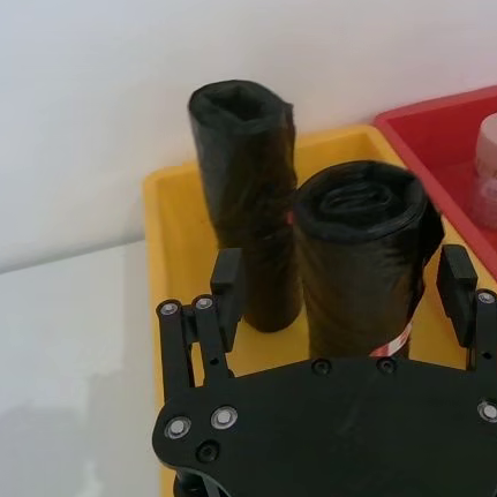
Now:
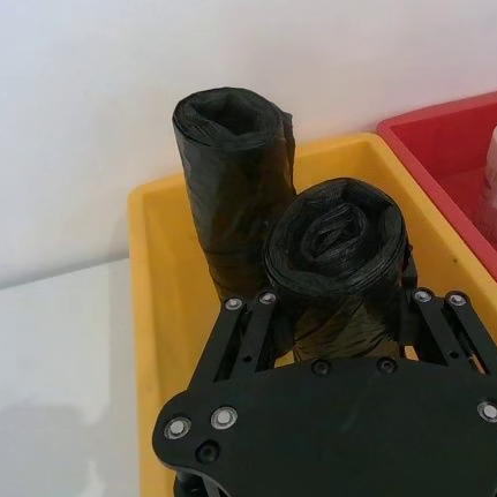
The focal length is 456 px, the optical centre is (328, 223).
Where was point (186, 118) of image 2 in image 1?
[200, 106]
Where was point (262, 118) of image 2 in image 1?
[266, 106]
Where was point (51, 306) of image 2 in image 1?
[68, 283]
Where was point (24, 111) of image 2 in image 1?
[48, 101]
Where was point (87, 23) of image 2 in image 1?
[107, 20]
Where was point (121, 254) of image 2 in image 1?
[136, 236]
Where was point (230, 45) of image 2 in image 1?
[237, 42]
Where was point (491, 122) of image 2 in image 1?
[480, 116]
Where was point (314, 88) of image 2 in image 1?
[314, 82]
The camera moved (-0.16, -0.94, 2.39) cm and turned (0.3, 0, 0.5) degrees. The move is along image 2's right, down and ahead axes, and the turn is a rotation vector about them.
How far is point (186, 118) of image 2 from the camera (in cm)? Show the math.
Match in image 1: (200, 106)
Lens distortion: small
Corrected for the turn = (200, 106) rotated by (-0.3, 0, -0.5) degrees = (199, 110)
Parallax in x = 199 - 186 = 13 px
Pixels from centre = 199 - 328 = -129 px
Depth = (focal length × move right - pixels from centre × move ahead) / parallax = (456 × (-0.16) - (-129) × 2.39) / 13 = (-72.96 - (-308.31)) / 13 = 235.35 / 13 = 18.1 cm
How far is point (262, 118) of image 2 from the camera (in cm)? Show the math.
Match in image 1: (266, 106)
Lens distortion: small
Corrected for the turn = (266, 106) rotated by (-0.3, 0, -0.5) degrees = (265, 109)
Parallax in y = 109 - 118 = -9 px, too small to triangulate
Depth ≈ 19.1 cm
